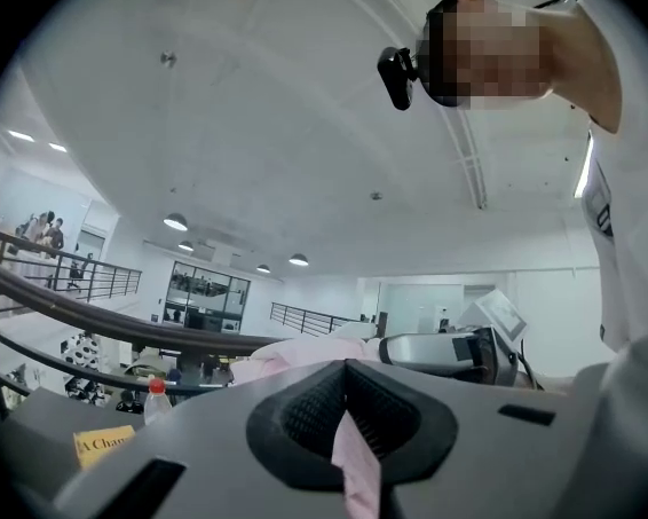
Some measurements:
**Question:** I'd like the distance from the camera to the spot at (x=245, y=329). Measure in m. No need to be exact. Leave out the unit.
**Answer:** 5.6

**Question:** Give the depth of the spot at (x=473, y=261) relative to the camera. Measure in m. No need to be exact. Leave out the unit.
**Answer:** 2.6

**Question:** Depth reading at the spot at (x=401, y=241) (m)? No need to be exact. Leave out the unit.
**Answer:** 3.7

